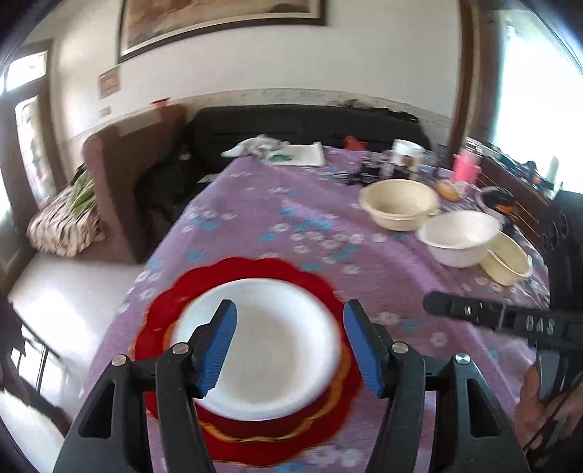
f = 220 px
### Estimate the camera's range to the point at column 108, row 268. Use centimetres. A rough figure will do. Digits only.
124

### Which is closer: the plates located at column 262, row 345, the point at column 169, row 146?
plates located at column 262, row 345

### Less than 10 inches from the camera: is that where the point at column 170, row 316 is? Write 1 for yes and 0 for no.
1

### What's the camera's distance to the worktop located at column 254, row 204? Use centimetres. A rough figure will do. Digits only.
42

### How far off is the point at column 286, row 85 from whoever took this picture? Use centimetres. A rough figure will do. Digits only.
143

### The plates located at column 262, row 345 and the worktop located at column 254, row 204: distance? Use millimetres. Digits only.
295

